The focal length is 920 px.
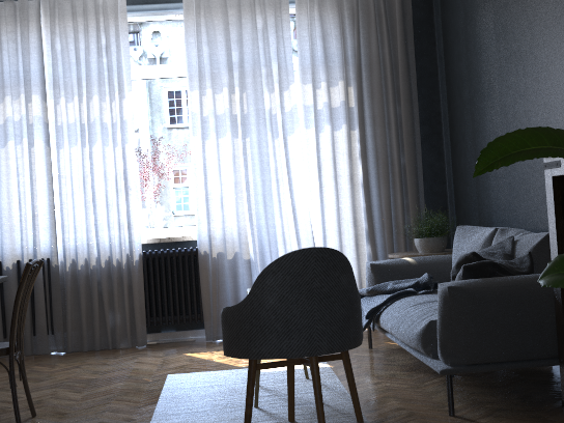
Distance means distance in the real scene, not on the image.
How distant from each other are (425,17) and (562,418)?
14.4ft

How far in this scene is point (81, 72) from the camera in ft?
23.6

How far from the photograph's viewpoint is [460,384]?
4839 mm

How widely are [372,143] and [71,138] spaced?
2.37 meters

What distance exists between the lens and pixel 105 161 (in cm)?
716

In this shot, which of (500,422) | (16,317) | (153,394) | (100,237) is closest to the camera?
(500,422)

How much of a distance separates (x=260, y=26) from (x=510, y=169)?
247cm

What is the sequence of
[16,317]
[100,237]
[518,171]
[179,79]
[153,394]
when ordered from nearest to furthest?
1. [16,317]
2. [153,394]
3. [518,171]
4. [100,237]
5. [179,79]

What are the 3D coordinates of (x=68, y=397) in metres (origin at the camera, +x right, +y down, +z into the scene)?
(-1.21, 1.06, 5.26)

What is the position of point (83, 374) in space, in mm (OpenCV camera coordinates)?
(-1297, 1066, 6044)

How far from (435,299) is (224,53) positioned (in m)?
3.03

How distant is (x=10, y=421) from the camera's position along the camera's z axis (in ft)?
15.5

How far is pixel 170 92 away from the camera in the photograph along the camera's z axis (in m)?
7.62

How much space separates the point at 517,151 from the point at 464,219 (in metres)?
5.08

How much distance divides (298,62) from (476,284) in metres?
3.63

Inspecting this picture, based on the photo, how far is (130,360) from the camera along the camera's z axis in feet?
21.5

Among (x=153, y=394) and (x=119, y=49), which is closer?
(x=153, y=394)

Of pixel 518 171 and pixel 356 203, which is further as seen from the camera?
pixel 356 203

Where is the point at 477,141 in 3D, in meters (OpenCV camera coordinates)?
(1.40, -0.50, 6.57)

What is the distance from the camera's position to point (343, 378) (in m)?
5.23

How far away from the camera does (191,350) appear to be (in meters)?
6.79

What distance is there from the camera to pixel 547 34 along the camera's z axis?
503cm
